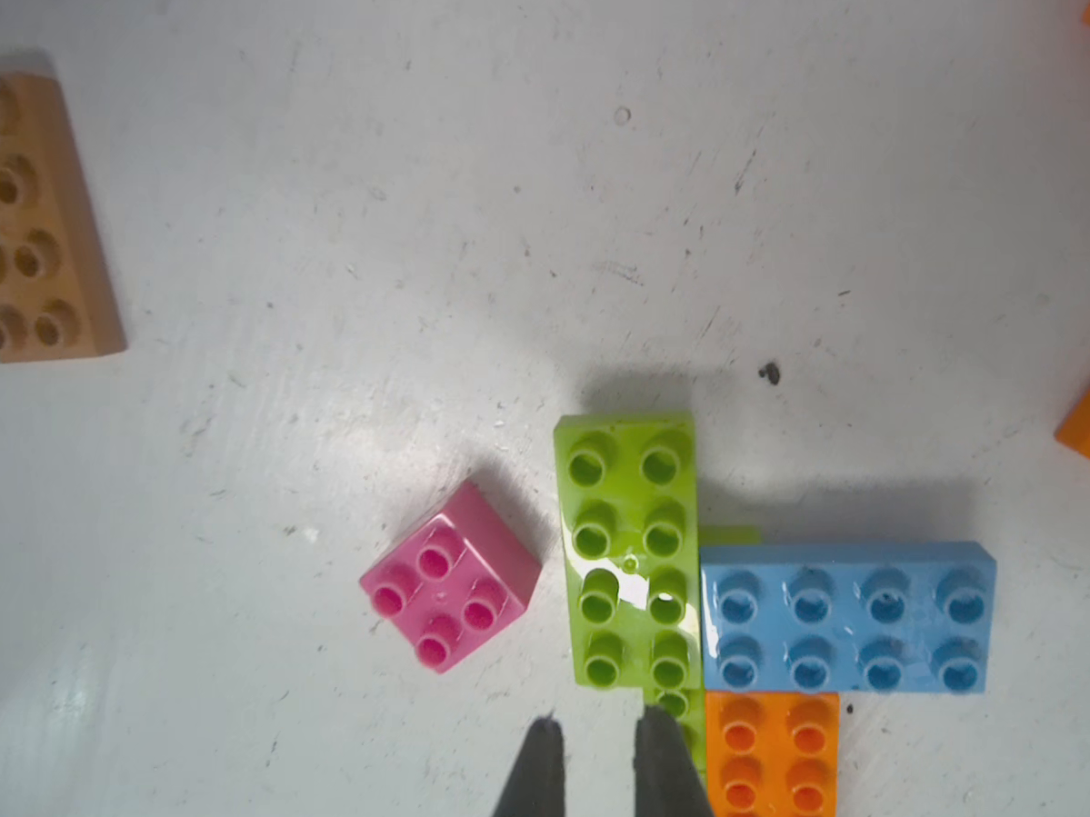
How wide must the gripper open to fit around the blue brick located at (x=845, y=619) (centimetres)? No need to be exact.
3 centimetres

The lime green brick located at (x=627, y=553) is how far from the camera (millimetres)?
144 millimetres

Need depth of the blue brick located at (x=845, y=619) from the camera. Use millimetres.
141 millimetres

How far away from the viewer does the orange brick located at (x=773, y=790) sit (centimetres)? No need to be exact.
16 centimetres

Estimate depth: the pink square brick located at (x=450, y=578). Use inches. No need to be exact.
6 inches

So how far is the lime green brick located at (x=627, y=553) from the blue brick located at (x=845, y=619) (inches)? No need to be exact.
2 inches

